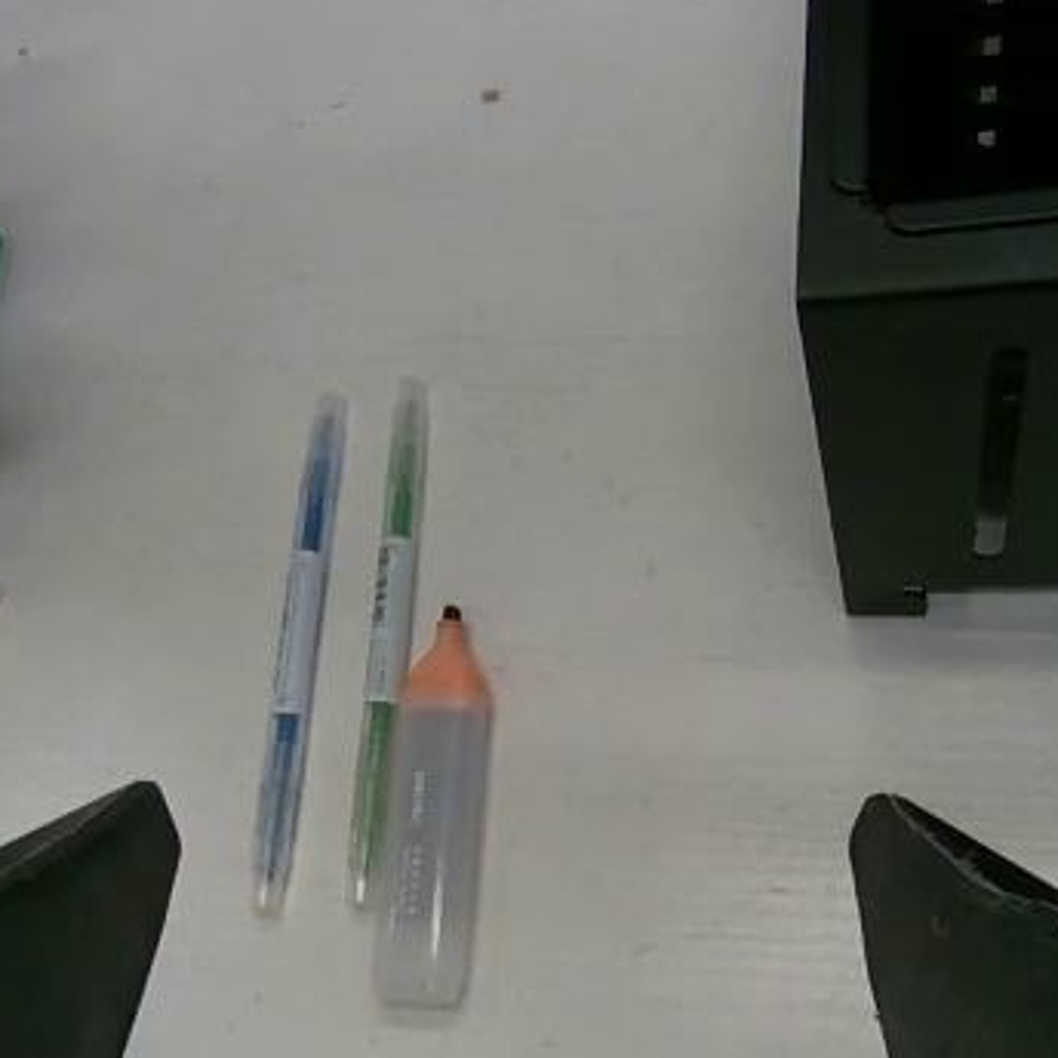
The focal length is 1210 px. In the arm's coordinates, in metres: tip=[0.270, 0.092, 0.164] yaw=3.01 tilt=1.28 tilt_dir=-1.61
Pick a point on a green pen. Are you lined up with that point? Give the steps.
Green pen: at (392, 622)
Spot straight below the gripper: (716, 983)
Offset right in the image ~ -0.084 m
Offset up in the image ~ 0.099 m
Image right, in the arm's axes = (cos(yaw), sin(yaw)) = (cos(3.01), sin(3.01)) = (-0.991, 0.131)
Image up, in the arm's axes = (-sin(yaw), cos(yaw)) = (-0.131, -0.991)
Move = offset right * image right + offset up * image up = -0.084 * (-0.991, 0.131) + 0.099 * (-0.131, -0.991) = (0.070, -0.109) m
New position = tip + move = (0.270, 0.092) + (0.070, -0.109) = (0.340, -0.017) m
Distance to move = sqrt(0.070**2 + (-0.109)**2) = 0.130 m
Lined up (within 0.02 m)? 0.130 >= 0.02, so no
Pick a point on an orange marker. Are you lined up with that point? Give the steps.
Orange marker: at (432, 847)
Spot straight below the gripper: (716, 983)
Offset right in the image ~ -0.067 m
Offset up in the image ~ 0.034 m
Image right, in the arm's axes = (cos(yaw), sin(yaw)) = (cos(3.01), sin(3.01)) = (-0.991, 0.131)
Image up, in the arm's axes = (-sin(yaw), cos(yaw)) = (-0.131, -0.991)
Move = offset right * image right + offset up * image up = -0.067 * (-0.991, 0.131) + 0.034 * (-0.131, -0.991) = (0.062, -0.042) m
New position = tip + move = (0.270, 0.092) + (0.062, -0.042) = (0.332, 0.050) m
Distance to move = sqrt(0.062**2 + (-0.042)**2) = 0.075 m
Lined up (within 0.02 m)? 0.075 >= 0.02, so no
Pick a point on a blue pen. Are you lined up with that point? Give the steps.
Blue pen: at (302, 607)
Spot straight below the gripper: (716, 983)
Offset right in the image ~ -0.113 m
Offset up in the image ~ 0.108 m
Image right, in the arm's axes = (cos(yaw), sin(yaw)) = (cos(3.01), sin(3.01)) = (-0.991, 0.131)
Image up, in the arm's axes = (-sin(yaw), cos(yaw)) = (-0.131, -0.991)
Move = offset right * image right + offset up * image up = -0.113 * (-0.991, 0.131) + 0.108 * (-0.131, -0.991) = (0.098, -0.122) m
New position = tip + move = (0.270, 0.092) + (0.098, -0.122) = (0.368, -0.030) m
Distance to move = sqrt(0.098**2 + (-0.122)**2) = 0.156 m
Lined up (within 0.02 m)? 0.156 >= 0.02, so no
